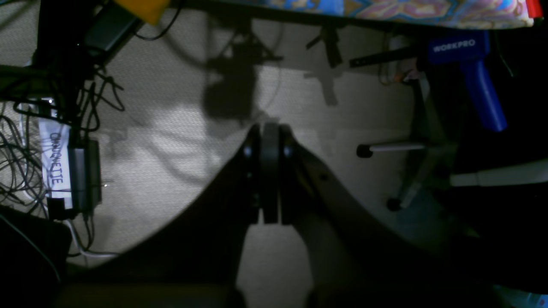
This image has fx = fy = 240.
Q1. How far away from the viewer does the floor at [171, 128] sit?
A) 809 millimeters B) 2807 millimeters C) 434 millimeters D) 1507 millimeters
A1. A

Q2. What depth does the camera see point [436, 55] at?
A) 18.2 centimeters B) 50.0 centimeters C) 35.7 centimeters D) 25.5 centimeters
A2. D

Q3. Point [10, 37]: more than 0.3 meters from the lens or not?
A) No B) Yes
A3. B

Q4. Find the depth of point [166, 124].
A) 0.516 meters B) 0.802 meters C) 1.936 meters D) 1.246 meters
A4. B

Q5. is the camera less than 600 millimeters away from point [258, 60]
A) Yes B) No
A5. B

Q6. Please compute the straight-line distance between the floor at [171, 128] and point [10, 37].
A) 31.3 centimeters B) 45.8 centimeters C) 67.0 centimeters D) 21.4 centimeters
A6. B

